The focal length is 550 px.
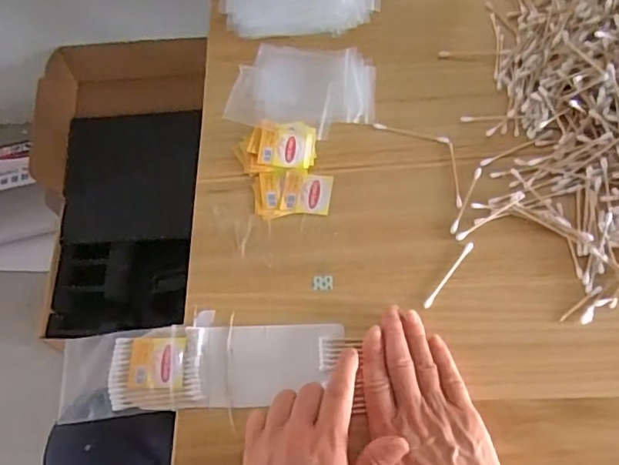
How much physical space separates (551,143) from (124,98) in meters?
1.02

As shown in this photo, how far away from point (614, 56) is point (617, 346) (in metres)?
0.27

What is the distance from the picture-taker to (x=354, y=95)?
554 millimetres

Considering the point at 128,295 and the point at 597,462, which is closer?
the point at 597,462

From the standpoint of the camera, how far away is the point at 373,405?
41.5 centimetres

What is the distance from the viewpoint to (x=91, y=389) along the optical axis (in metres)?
0.46

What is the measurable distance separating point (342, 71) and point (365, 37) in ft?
0.31

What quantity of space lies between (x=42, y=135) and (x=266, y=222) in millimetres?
921

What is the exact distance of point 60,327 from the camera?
108.1 centimetres

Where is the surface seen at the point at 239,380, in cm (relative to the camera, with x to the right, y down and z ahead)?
(-5.7, 11.9, 44.4)

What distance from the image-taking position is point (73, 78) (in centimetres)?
122.2

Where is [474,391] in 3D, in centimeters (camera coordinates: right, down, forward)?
(12.9, 12.4, 43.3)

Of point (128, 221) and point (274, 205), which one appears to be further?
point (128, 221)

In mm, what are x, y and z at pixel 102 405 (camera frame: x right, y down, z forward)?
(-167, 140, 446)

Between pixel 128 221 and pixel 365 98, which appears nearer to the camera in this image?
pixel 365 98

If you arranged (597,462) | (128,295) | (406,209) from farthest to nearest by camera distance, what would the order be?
(128,295), (406,209), (597,462)

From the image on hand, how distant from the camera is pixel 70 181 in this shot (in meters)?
1.19

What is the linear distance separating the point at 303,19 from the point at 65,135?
2.771 ft

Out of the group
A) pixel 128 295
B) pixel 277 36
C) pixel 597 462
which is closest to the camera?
pixel 597 462

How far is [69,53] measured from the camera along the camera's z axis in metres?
1.20

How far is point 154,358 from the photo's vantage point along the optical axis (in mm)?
450

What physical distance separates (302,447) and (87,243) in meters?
0.88

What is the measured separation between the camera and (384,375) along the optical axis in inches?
16.70
